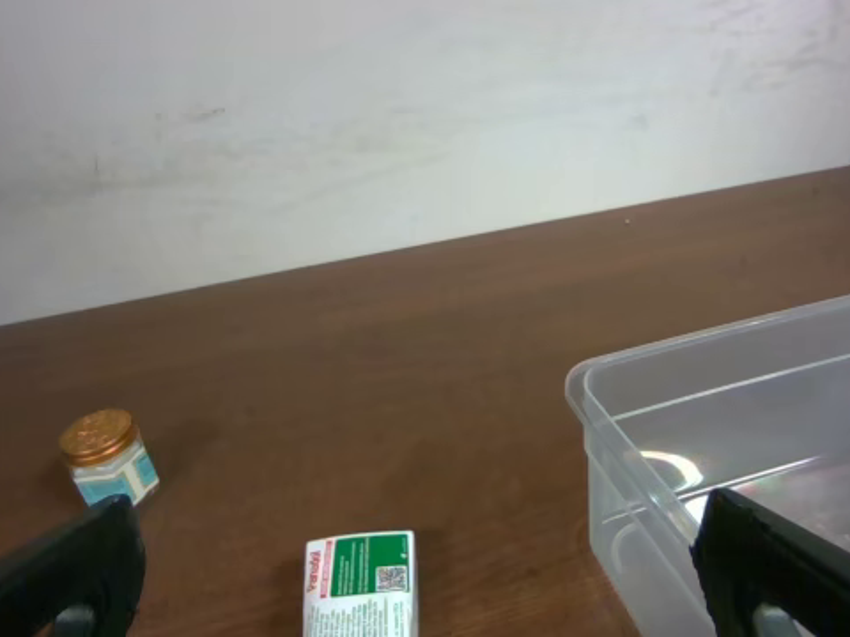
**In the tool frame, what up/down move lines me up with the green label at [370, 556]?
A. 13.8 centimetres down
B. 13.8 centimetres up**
A. 13.8 centimetres down

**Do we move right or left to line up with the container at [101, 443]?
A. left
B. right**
A. left

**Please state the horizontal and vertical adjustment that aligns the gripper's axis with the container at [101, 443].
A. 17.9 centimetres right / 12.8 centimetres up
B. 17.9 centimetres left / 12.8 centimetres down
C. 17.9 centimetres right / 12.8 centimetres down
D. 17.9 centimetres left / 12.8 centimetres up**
B. 17.9 centimetres left / 12.8 centimetres down

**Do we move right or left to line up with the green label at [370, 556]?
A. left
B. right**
A. left

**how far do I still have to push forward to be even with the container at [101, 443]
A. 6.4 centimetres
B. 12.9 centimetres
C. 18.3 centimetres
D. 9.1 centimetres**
C. 18.3 centimetres

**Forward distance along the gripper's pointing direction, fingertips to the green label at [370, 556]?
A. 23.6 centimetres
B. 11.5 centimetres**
B. 11.5 centimetres

